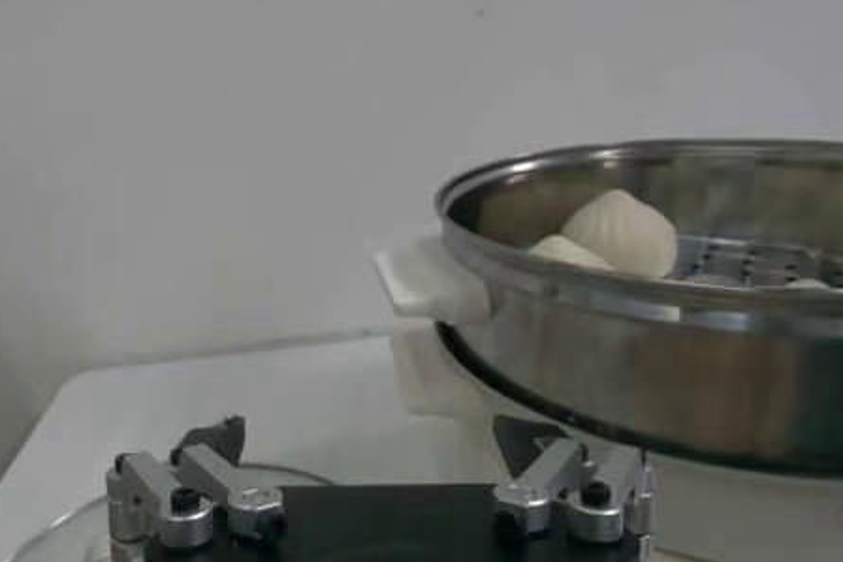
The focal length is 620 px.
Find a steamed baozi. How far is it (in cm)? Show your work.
Pixel: (620, 226)
Edge pixels: (583, 206), (674, 263)
Size in the image = √((674 − 583)² + (263 − 206)²) = 107 px
True size ≈ 6.8 cm
Depth = focal length × true size ÷ size in the image = 620 × 6.8 ÷ 107 = 39.4 cm
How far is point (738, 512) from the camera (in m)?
0.244
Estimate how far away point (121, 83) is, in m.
0.584
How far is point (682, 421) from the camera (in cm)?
23.7
